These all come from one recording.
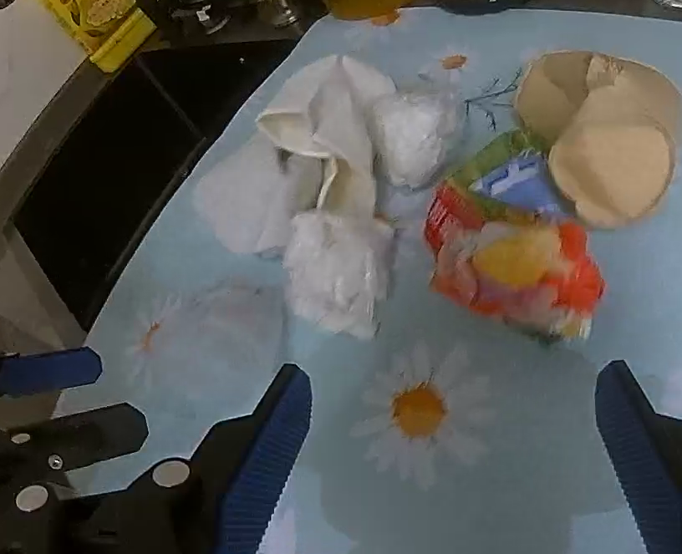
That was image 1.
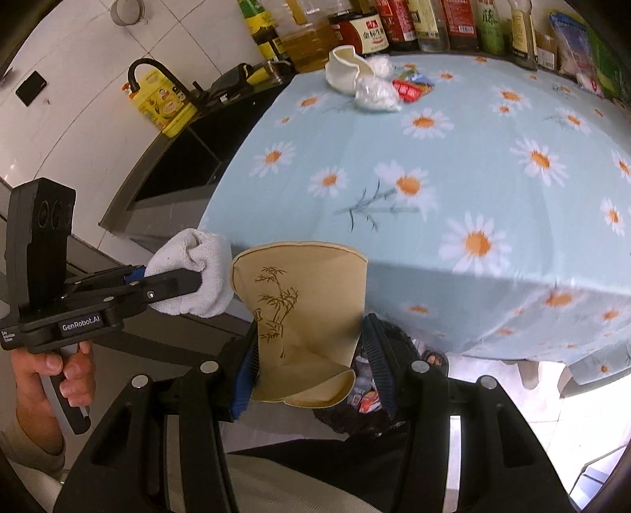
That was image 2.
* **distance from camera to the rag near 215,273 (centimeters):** 15.4
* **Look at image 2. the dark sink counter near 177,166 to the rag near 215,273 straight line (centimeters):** 63.0
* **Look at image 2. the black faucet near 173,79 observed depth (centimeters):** 44.2
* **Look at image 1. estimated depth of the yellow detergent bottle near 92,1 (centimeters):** 60.1
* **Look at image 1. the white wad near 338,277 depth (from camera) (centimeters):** 21.6
